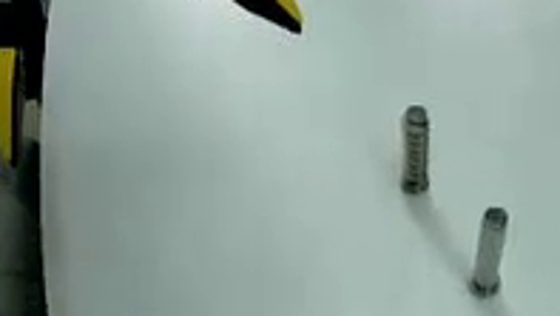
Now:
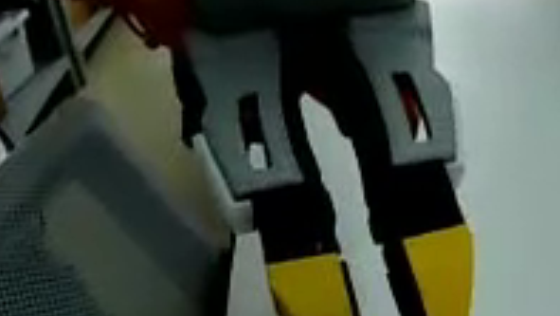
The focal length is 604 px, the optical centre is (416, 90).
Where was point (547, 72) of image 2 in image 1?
out of view
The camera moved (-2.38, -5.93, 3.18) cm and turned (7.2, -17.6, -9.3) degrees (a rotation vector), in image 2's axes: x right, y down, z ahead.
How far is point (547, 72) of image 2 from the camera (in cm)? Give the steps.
Same point in image 1: out of view, so can't triangulate
Estimated depth ≈ 60.5 cm
